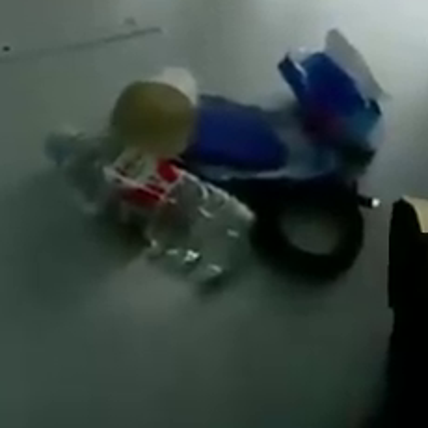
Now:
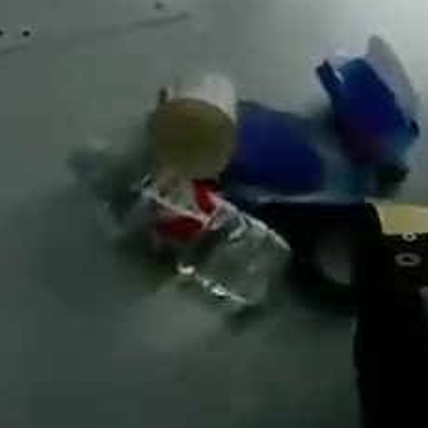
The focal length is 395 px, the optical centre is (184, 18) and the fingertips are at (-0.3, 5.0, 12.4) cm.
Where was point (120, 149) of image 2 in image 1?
[91, 134]
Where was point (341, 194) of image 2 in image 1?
[304, 170]
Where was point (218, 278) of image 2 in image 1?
[187, 247]
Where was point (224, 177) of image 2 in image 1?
[187, 157]
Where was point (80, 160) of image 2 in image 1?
[56, 146]
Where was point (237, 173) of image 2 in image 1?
[201, 156]
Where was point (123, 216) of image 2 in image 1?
[93, 193]
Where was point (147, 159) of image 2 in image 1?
[114, 141]
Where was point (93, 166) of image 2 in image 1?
[67, 152]
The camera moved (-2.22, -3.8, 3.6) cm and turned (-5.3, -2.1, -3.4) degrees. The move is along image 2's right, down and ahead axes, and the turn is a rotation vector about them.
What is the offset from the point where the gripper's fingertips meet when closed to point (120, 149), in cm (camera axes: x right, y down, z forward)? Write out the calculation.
Same point in image 1: (91, 134)
Lens distortion: small
Without the rotation = (91, 134) rotated by (5.3, 2.1, 3.4) degrees = (103, 89)
Disparity in y = 89 − 149 = -60 px
Pixels from centre = 89 − 18 = 71 px
Depth = (focal length × move down − pixels from centre × move ahead) / disparity = (395 × (-3.8) − 71 × 3.6) / (-60) = (-1501 − 255.6) / (-60) = -1756.6 / (-60) = 29.3 cm
Right of the camera ≈ -5.0 cm
Down from the camera ≈ 10.2 cm
Offset = (right, down, depth) − fingertips = (-5.0, 10.2, 29.3) − (-0.3, 5.0, 12.4) = (-4.7, 5.2, 16.9) cm
Would closing now pinch that exact spot? no
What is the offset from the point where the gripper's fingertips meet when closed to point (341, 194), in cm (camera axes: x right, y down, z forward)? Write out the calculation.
Same point in image 1: (304, 170)
Lens distortion: too large to triangulate
Depth by eye ≈ 30.7 cm
Right of the camera ≈ 14.0 cm
Down from the camera ≈ 15.7 cm
Offset = (right, down, depth) − fingertips = (14.0, 15.7, 30.7) − (-0.3, 5.0, 12.4) = (14.3, 10.7, 18.3) cm
Would closing now pinch that exact spot? no
